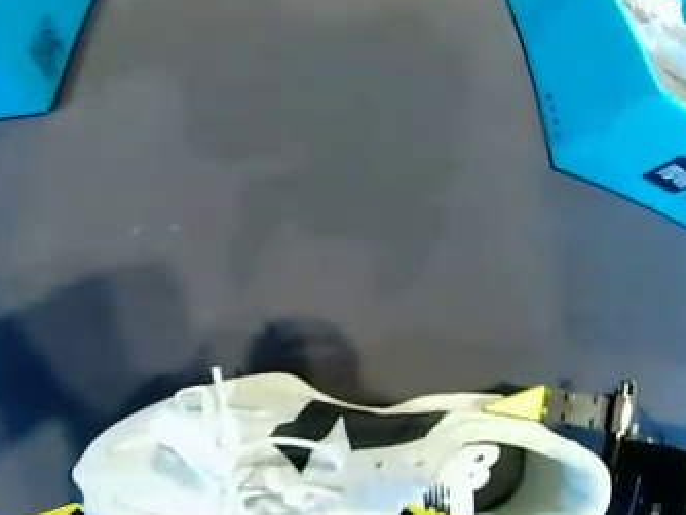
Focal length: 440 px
Please tell me the depth of point (185, 337) as seen from the camera. Measure in centimeters.

25.4

Looking at this photo, is point (485, 95) or point (46, 109) farther from where the picture was taken?

point (485, 95)

Which one is closer to the lens, point (231, 261) or point (442, 438), in this image?

point (442, 438)

Need depth of point (224, 85) from the camera. Measure in centimeters.

30.2

How far back from the lens is point (442, 218), in centimeters?

30.9

How far is point (224, 85) to point (442, 438), in centimeters?

27.5

